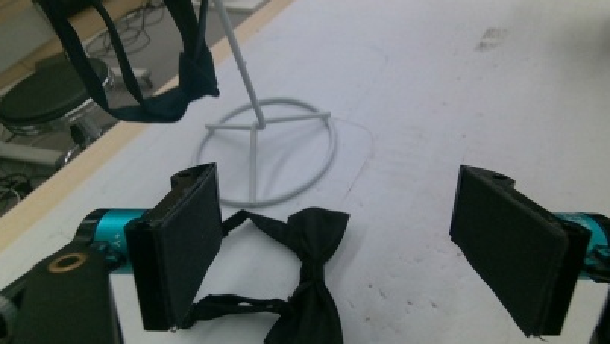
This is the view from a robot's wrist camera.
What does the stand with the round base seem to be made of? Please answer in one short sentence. It seems to be made of metal wire with a pale coating.
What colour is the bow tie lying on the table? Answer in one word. Black
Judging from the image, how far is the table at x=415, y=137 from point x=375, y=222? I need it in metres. Around 0.093 m.
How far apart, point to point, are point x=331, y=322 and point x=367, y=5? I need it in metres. About 0.426 m apart.
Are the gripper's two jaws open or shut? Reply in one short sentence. The gripper's jaws are open, with a wide gap between them.
